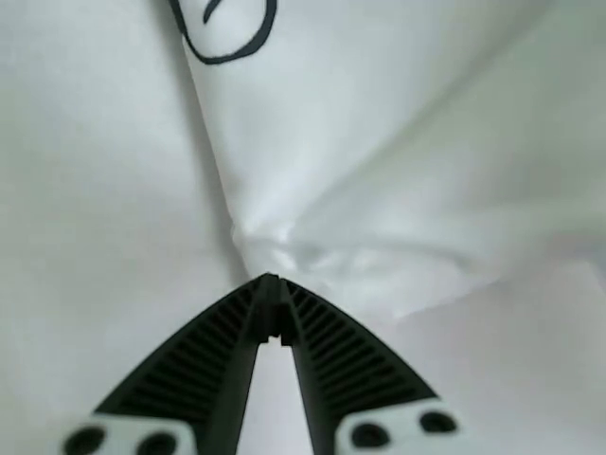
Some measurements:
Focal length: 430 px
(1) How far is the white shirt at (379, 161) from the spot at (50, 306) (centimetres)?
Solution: 13.0 centimetres
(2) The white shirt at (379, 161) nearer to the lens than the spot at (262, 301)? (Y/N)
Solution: N
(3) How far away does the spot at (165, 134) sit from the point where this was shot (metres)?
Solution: 0.144 metres
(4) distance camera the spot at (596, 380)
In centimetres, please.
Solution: 16.3 centimetres
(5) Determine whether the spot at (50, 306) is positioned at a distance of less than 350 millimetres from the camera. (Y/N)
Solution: Y
